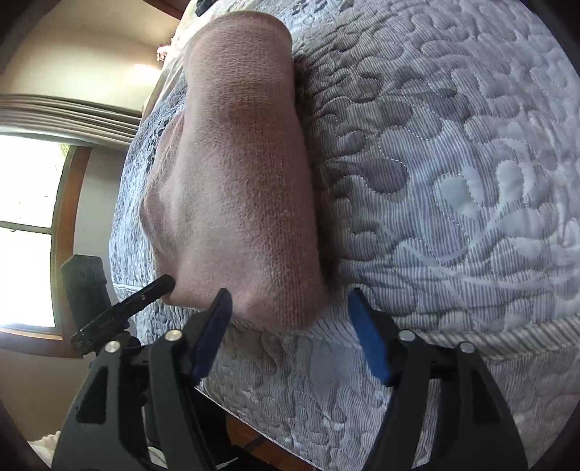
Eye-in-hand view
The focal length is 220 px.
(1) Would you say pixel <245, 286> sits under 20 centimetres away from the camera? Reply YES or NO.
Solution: YES
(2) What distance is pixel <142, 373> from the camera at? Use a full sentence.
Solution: Pixel <142, 373> appears at a camera distance of 6.2 centimetres.
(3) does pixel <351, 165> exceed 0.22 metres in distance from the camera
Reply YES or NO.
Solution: NO
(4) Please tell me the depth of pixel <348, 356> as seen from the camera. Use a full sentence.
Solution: The distance between the lens and pixel <348, 356> is 12.5 centimetres.
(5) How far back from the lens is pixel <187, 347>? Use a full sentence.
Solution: Along the camera's viewing axis, pixel <187, 347> is 7.1 centimetres out.
